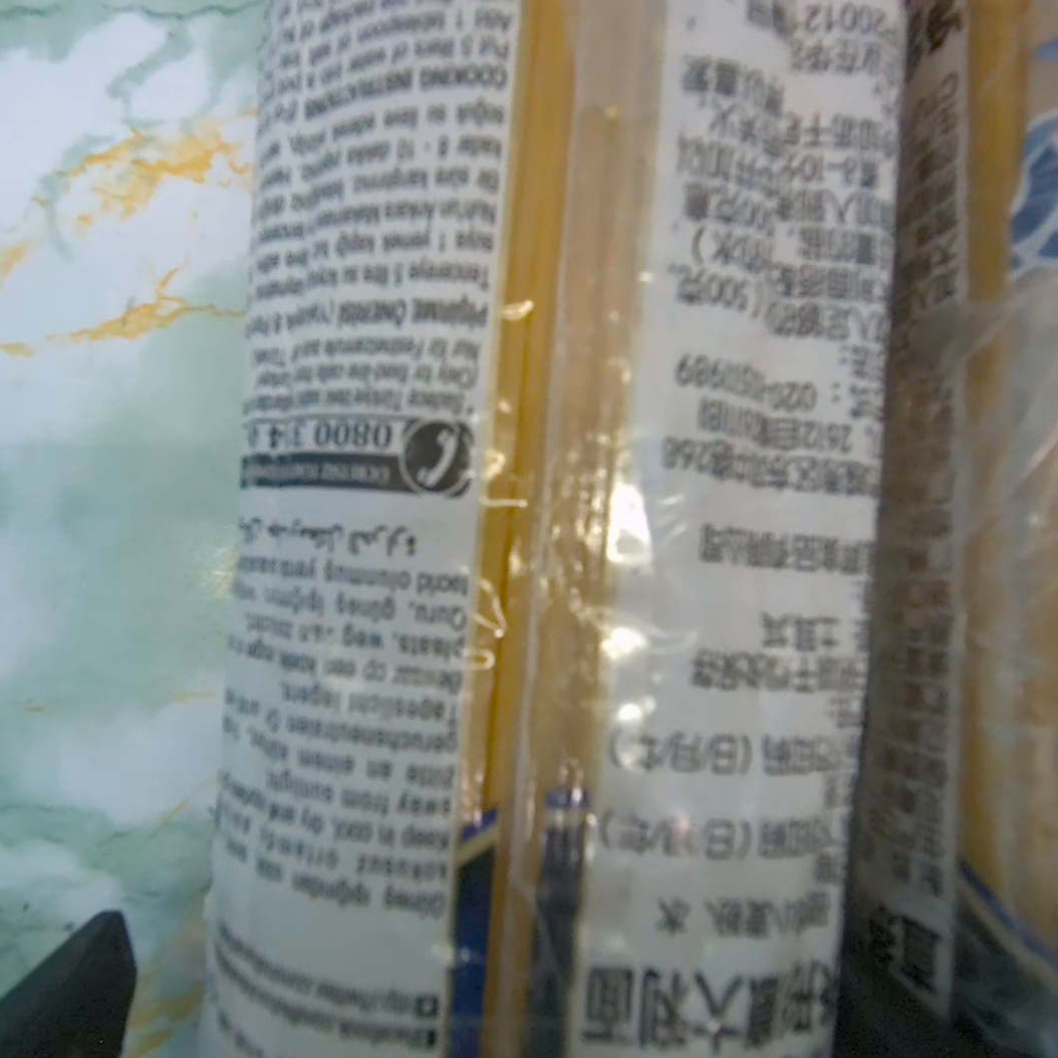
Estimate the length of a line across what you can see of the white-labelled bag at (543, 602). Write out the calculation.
Actual size ~ 6.9 cm
Opposite edges: (235, 580), (864, 625)
Apparent size = sqrt((864 - 235)**2 + (625 - 580)**2) = 631 px
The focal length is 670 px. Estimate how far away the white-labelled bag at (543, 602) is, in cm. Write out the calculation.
Distance from the camera = focal length * actual size / apparent size = 670 * 6.9 / 631 = 7.3 cm
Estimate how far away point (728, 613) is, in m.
0.067
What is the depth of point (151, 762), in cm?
10.5
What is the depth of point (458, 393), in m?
0.067
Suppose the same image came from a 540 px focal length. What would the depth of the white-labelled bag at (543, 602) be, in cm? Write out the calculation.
Distance from the camera = focal length * actual size / apparent size = 540 * 6.9 / 631 = 5.9 cm
